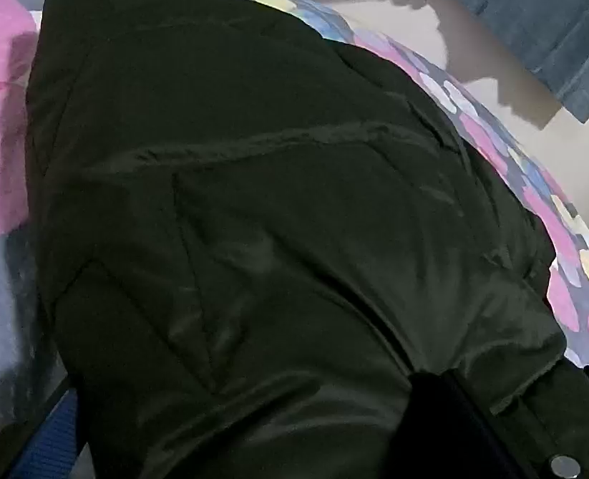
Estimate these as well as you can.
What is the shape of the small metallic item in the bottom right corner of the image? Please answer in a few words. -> Round, like a button or snap.
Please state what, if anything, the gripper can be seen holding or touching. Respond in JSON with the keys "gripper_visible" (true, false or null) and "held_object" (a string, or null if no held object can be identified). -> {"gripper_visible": null, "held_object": null}
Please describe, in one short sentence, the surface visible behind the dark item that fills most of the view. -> It is a fabric-like surface with a multicoloured pattern of pink, grey, white and yellow patches.
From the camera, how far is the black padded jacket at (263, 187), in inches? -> Around 5.0 inches.
